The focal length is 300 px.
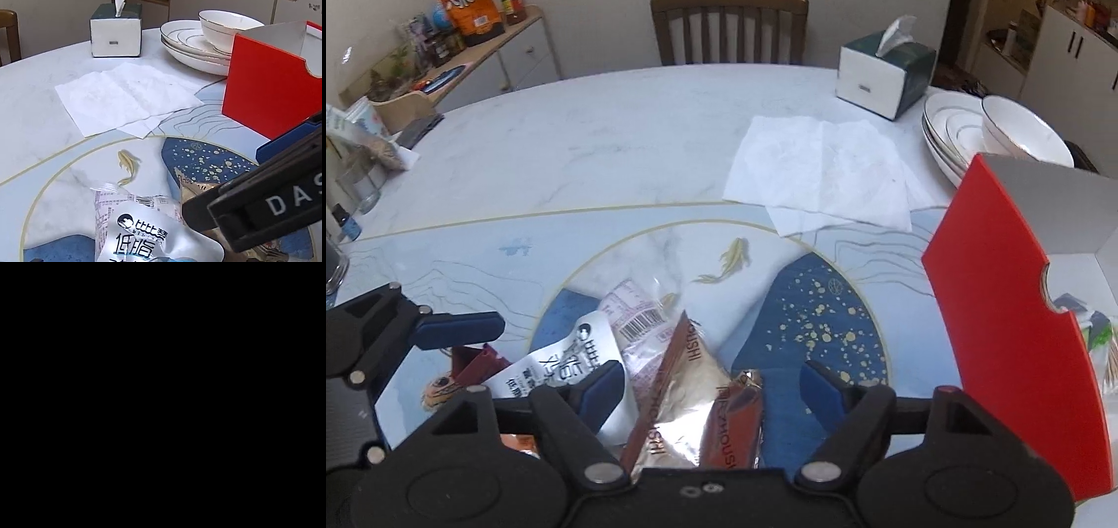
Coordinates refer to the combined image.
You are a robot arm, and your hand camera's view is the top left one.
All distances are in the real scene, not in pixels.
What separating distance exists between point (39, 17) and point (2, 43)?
21.1 cm

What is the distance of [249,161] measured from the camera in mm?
313

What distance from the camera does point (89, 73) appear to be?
468 millimetres

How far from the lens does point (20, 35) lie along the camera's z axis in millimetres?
1083

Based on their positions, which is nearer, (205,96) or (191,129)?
(191,129)

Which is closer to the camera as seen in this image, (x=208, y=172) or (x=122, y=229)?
(x=122, y=229)

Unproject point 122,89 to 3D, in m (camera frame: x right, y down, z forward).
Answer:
(-0.051, -0.057, 0.411)

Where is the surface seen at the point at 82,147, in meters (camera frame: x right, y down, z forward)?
(-0.083, 0.016, 0.313)

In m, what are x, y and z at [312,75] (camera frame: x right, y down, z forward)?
(0.156, -0.063, 0.285)

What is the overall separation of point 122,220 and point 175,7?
8.853 feet

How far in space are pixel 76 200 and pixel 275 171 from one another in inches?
7.89

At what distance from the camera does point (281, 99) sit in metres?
0.320

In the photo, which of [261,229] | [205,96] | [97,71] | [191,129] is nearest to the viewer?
[261,229]

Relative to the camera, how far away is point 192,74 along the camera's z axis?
48.3cm

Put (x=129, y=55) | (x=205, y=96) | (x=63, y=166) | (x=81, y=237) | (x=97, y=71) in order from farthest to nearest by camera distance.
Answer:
(x=129, y=55) > (x=97, y=71) > (x=205, y=96) > (x=63, y=166) > (x=81, y=237)

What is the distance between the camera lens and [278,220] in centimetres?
9.2

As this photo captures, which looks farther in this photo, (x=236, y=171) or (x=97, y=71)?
(x=97, y=71)

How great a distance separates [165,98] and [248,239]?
1.046 feet

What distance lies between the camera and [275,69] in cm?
31.2

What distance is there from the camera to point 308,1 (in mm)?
1723

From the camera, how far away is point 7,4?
98.2 centimetres

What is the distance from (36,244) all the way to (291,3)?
7.002 ft

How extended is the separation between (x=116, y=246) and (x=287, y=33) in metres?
0.443
